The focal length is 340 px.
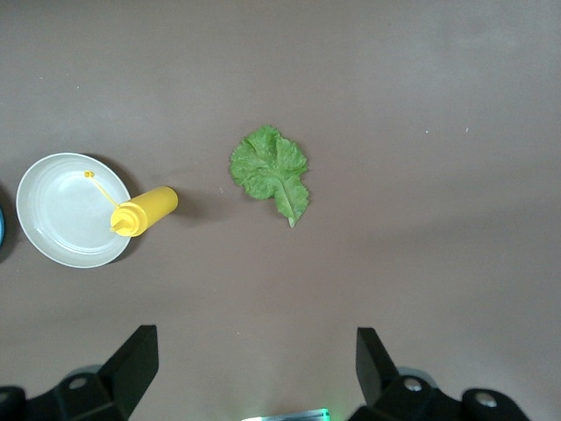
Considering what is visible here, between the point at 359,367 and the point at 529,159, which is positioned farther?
the point at 529,159

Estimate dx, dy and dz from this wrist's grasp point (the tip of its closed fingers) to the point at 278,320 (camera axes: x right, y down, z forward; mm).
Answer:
(3, 143, 468)

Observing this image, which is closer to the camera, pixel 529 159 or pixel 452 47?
pixel 452 47

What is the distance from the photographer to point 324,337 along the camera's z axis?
638mm

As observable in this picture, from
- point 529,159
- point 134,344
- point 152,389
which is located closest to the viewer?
point 134,344

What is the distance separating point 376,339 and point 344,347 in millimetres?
554

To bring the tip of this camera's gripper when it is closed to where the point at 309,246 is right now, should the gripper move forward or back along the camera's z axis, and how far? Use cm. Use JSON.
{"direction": "forward", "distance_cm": 43.5}

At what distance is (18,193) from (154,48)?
0.329 metres

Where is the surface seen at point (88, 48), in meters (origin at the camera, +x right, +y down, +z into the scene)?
(-0.308, -0.258, 0.532)

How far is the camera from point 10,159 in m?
0.574

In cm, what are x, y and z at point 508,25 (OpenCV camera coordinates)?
(34.6, -28.4, 51.4)

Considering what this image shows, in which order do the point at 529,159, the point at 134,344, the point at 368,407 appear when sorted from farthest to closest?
the point at 529,159 > the point at 134,344 > the point at 368,407

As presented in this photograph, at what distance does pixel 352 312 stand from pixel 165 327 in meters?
0.354

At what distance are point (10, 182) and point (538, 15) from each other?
899 mm

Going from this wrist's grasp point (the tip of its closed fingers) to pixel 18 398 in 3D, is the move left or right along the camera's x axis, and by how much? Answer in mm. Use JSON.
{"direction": "left", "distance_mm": 70}

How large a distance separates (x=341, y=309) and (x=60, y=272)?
521 mm

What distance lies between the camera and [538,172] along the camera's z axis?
0.562 metres

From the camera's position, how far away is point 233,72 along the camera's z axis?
536 mm

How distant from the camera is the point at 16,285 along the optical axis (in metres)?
0.628

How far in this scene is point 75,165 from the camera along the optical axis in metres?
0.562

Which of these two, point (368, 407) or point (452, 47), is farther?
point (452, 47)

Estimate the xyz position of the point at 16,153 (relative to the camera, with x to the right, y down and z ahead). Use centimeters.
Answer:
(-45.3, -10.0, 57.2)

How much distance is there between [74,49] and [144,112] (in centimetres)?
14.2

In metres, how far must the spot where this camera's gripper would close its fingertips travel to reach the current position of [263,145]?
0.414

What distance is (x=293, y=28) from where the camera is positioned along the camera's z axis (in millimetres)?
520

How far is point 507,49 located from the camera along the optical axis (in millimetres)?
521

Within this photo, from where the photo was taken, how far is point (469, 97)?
53.8 centimetres
